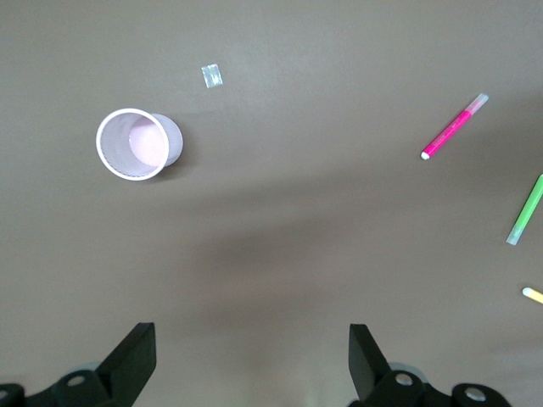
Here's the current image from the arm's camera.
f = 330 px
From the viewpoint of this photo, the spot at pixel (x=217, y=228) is 544mm away.
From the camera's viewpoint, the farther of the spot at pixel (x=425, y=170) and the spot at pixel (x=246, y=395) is the spot at pixel (x=246, y=395).
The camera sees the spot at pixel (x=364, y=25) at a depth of 484mm.
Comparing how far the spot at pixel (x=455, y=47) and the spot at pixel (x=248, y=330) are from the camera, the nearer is the spot at pixel (x=455, y=47).
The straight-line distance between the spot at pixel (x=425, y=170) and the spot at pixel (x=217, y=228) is 357mm.
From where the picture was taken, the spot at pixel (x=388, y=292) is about 592mm away.
